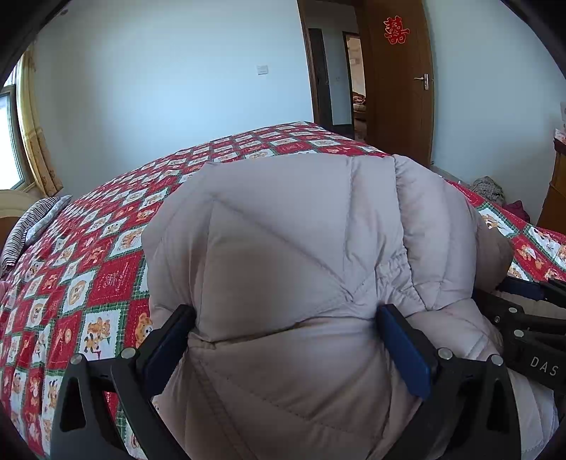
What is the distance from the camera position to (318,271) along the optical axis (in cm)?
9.7

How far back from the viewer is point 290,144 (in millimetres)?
606

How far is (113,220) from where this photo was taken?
411 millimetres

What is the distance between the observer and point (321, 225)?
10.1 cm

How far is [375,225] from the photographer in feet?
0.342

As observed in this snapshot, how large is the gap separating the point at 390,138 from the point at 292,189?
245.7 cm

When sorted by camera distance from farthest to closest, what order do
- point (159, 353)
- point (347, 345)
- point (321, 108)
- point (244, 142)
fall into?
1. point (321, 108)
2. point (244, 142)
3. point (347, 345)
4. point (159, 353)

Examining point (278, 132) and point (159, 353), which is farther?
point (278, 132)

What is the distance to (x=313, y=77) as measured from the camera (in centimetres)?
163.0

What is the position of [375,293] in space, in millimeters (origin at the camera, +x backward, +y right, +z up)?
(-100, 45, -25)

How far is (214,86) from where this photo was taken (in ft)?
4.759

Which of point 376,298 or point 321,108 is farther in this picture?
point 321,108

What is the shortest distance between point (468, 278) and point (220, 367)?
139 millimetres

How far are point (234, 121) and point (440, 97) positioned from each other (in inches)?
74.18

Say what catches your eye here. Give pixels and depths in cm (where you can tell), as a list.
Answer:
- grey-beige puffer coat [283,230]: 10.0 cm
- striped pillow [21,230]
- red paper cutout [396,30]

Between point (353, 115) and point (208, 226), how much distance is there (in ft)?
14.231

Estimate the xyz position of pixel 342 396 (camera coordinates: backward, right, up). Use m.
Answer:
(-0.073, 0.024, -0.064)

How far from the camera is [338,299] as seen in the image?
9.6 cm
